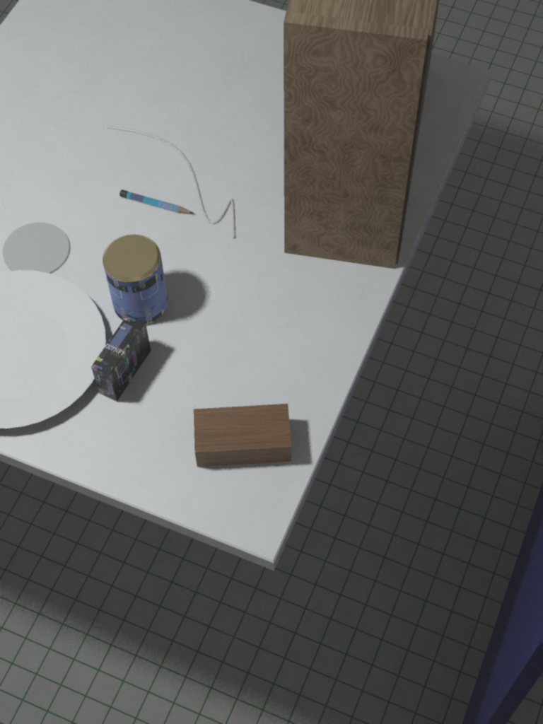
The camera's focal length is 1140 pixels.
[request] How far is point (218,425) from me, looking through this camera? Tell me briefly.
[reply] In this image, the depth of point (218,425) is roughly 1.40 m.
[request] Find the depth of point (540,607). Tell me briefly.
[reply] Point (540,607) has a depth from the camera of 1.33 m.
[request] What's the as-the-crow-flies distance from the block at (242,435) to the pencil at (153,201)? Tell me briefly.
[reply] The distance separating the block at (242,435) and the pencil at (153,201) is roughly 0.41 m.
